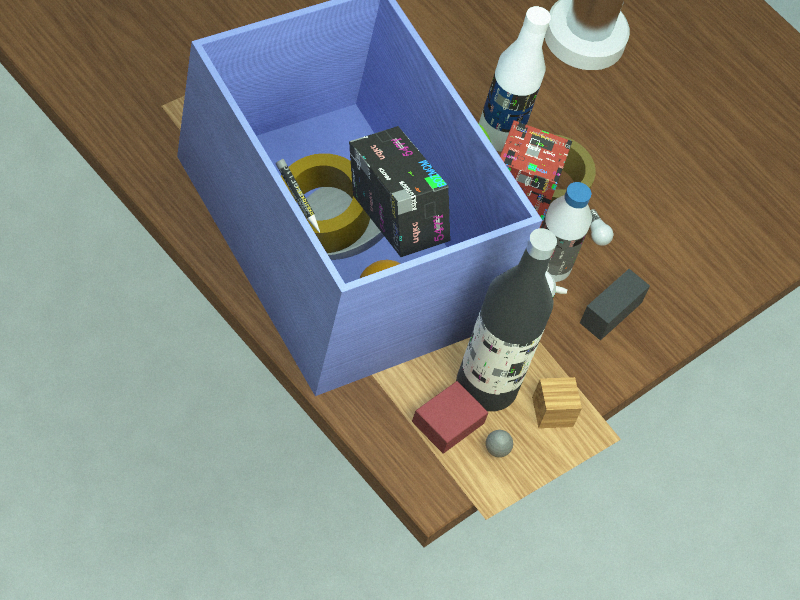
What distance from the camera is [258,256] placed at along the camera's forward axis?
2408 mm

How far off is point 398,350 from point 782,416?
1310mm

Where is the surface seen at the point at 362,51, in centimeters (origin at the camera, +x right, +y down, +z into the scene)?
(-4.7, -31.2, 255.3)

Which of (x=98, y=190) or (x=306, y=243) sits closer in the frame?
(x=306, y=243)

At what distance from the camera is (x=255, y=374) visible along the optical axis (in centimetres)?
339.3

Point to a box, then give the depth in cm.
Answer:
(449, 417), 237.4 cm

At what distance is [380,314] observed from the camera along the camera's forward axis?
2302mm

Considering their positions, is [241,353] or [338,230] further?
[241,353]

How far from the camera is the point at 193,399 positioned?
334.6 centimetres

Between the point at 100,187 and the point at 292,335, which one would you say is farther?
the point at 100,187

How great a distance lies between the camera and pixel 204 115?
2416mm

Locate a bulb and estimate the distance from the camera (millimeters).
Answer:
(600,230), 2567 millimeters

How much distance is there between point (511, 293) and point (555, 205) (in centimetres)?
24.2

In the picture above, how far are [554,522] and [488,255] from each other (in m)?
1.106

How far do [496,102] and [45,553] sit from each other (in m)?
1.091

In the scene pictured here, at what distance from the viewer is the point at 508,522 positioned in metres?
3.317

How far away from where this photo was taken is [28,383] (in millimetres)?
3311

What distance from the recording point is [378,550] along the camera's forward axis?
10.659 ft

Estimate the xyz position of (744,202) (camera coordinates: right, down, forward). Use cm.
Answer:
(45.1, -12.8, 266.6)
